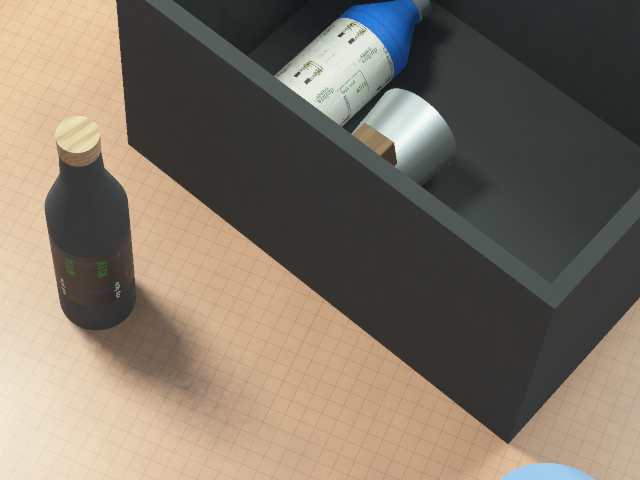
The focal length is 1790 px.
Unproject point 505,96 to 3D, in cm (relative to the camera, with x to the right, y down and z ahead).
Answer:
(15.7, -12.2, 151.3)

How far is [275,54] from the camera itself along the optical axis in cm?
152.4

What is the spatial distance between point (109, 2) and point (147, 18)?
26.5cm

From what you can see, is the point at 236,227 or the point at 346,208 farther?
the point at 236,227

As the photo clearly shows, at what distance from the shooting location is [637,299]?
1.422 m

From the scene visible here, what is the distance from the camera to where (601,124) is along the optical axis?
1504 millimetres

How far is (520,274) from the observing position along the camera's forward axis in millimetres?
1177

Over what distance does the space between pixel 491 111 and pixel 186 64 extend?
318 millimetres

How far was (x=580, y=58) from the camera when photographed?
57.81 inches

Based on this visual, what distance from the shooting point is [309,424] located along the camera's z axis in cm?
135.6

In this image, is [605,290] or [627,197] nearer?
[605,290]

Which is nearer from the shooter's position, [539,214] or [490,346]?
[490,346]

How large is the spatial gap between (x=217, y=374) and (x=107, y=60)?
0.310m

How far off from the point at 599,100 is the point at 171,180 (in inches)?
14.26

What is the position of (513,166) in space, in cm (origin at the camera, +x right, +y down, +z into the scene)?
(16.0, -6.1, 147.8)

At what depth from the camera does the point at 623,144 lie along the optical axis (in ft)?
4.903

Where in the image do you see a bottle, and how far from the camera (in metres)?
(89, 231), 1.262 metres

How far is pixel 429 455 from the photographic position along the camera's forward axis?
134.8 cm
